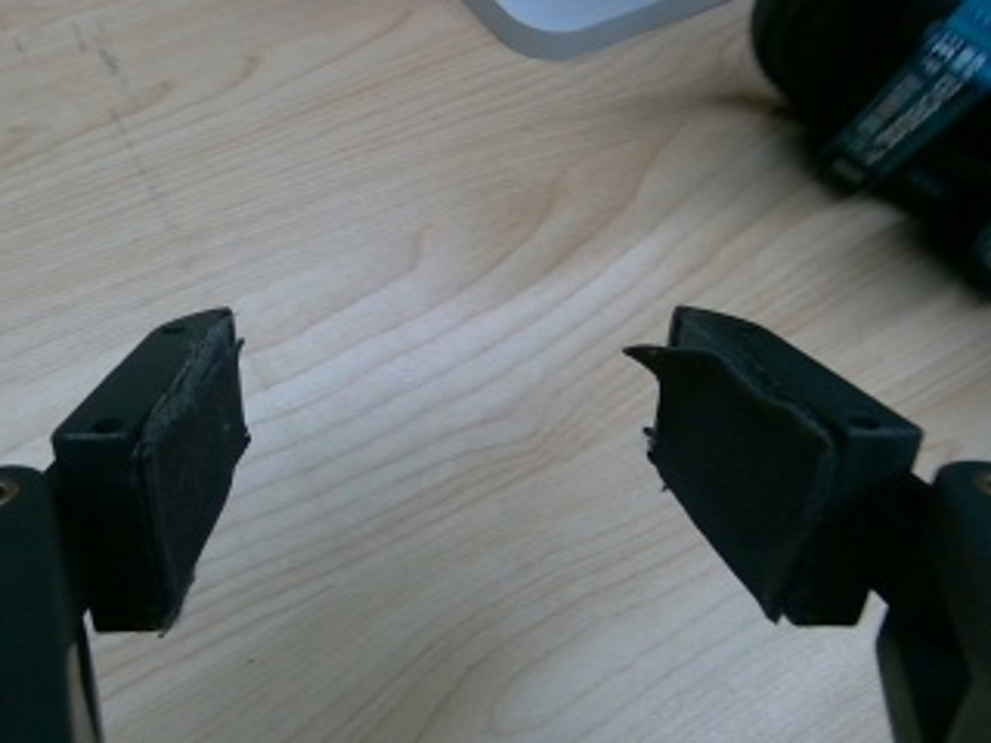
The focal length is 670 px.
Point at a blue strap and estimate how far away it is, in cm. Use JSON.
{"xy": [973, 44], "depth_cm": 18.1}
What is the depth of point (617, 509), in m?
0.175
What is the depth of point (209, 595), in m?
0.159
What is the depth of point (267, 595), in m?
0.160
